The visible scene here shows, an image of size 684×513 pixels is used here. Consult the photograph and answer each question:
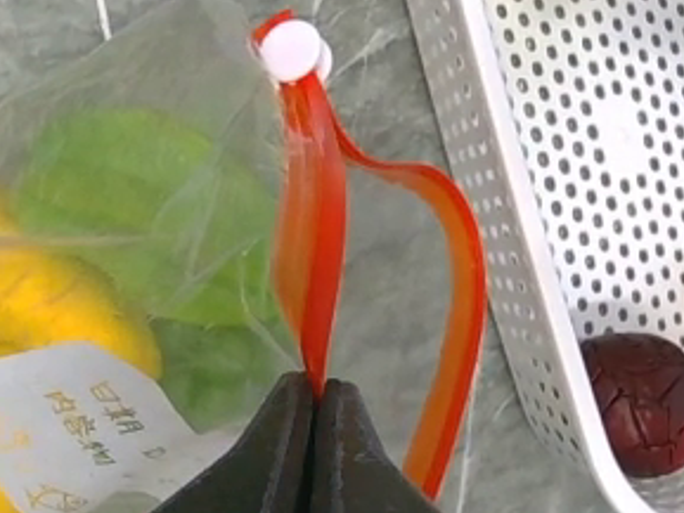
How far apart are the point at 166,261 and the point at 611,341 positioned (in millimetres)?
207

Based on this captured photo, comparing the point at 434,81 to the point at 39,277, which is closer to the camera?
the point at 39,277

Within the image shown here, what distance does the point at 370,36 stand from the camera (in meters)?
0.414

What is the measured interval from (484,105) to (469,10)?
0.034 metres

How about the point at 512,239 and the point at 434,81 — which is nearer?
the point at 512,239

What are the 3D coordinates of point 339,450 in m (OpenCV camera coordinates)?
(0.000, 0.023, 0.109)

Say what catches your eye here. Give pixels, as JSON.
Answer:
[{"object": "basket", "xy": [436, 1]}, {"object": "zip-top bag", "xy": [69, 426]}, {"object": "little white slider", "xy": [294, 50]}, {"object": "zipper", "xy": [308, 225]}]

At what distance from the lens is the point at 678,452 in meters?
0.385

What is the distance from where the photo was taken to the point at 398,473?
0.332 ft

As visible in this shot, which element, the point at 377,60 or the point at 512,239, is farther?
the point at 377,60

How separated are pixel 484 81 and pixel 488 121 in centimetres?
1.4

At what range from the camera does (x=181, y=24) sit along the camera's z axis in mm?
380

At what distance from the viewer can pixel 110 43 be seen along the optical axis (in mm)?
370

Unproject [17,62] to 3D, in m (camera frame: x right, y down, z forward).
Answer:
(-0.124, -0.074, 0.358)

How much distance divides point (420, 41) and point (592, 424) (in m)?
0.176

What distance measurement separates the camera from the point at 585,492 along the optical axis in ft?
1.443

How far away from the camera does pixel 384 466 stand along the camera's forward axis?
10.4 cm

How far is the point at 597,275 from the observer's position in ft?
1.459
